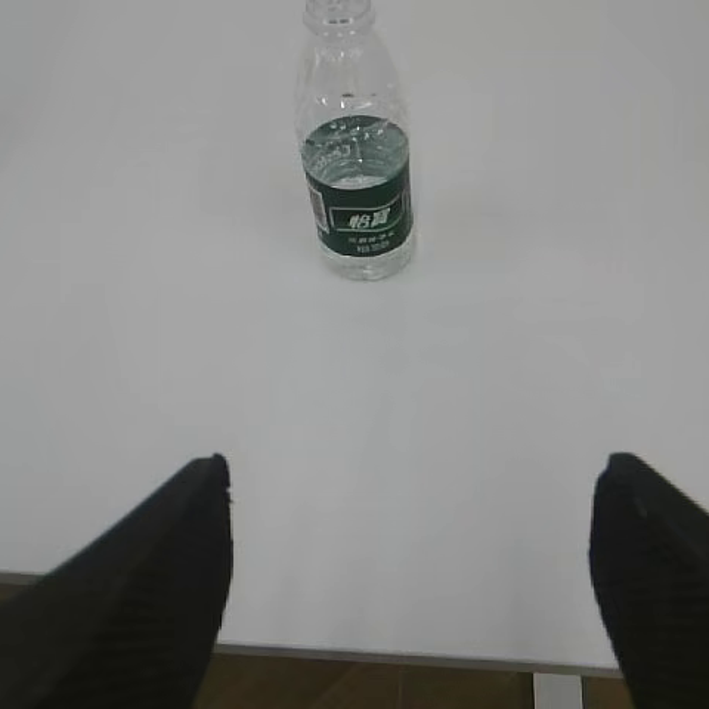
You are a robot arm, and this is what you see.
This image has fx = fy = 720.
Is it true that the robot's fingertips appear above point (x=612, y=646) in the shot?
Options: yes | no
yes
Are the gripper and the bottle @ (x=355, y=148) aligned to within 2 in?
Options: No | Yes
Yes
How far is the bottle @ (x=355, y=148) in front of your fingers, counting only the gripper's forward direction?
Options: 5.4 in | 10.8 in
10.8 in
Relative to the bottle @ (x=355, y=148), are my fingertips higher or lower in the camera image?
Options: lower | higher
lower
